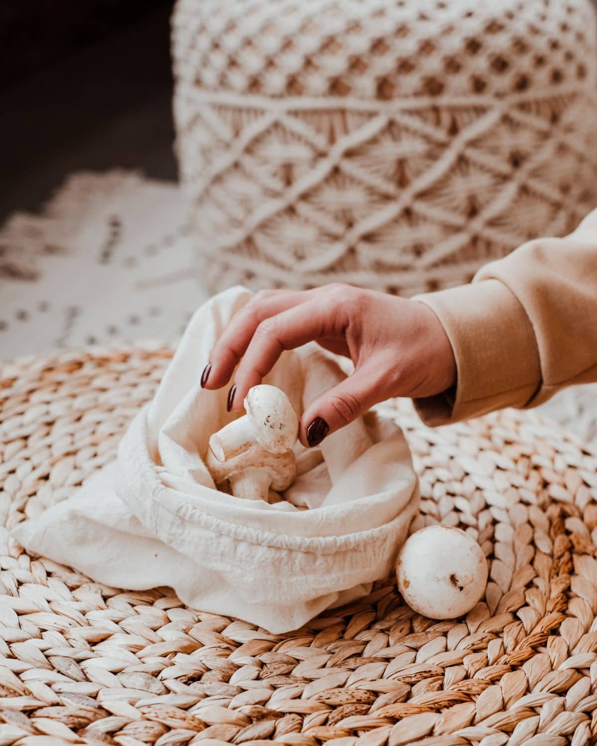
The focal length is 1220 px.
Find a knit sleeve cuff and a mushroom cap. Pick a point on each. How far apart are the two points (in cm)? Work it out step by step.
Knit sleeve cuff: pixel (483, 351), depth ~ 69.2 cm
Mushroom cap: pixel (441, 572), depth ~ 63.2 cm
Gap across the image ~ 12.0 cm
Depth gap = 69.2 - 63.2 = 6.0 cm
Straight-line distance = sqrt(gap across the image**2 + depth gap**2) = sqrt(12.0**2 + 6.0**2) = 13.4 cm
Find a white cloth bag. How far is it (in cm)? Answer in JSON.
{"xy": [225, 529], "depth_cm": 61.5}
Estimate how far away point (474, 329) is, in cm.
69.0
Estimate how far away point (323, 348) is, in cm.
73.9
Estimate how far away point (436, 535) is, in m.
0.65
